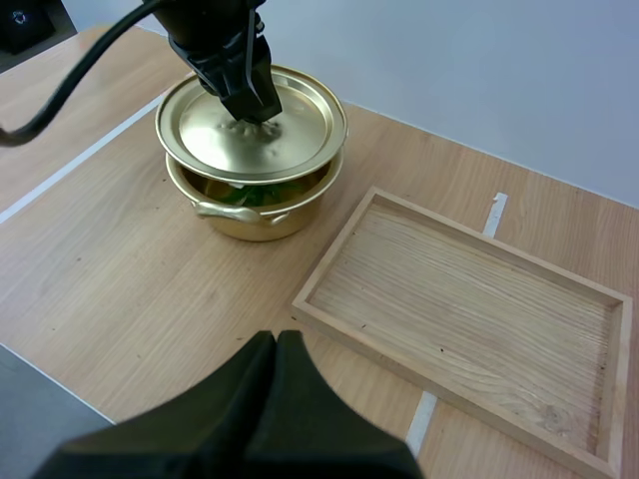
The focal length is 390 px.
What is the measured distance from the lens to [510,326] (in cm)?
33.9

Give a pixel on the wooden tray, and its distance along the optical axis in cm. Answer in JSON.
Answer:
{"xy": [469, 299], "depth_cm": 35.2}

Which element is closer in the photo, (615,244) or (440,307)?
(440,307)

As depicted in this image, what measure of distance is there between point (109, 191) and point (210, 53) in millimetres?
235

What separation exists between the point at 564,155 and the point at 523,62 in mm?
120

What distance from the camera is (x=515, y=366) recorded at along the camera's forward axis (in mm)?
318

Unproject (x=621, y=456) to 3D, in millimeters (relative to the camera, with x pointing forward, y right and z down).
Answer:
(269, 210, 149)

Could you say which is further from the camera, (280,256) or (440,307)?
(280,256)

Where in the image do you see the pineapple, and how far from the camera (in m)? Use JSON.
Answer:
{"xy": [247, 195], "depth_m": 0.332}

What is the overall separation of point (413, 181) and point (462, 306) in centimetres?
16.4

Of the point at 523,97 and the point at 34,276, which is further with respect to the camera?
the point at 523,97

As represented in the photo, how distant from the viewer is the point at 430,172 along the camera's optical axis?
1.498ft

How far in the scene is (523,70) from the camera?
391 millimetres

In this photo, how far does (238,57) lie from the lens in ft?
0.86

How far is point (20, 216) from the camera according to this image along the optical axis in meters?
0.39

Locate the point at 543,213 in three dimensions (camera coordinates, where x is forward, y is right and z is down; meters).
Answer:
(0.428, 0.247, -0.034)

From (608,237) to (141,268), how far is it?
48.2 cm

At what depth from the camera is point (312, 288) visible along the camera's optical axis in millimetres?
334

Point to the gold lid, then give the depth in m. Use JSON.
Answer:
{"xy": [255, 130], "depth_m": 0.337}

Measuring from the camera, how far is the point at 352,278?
359 mm
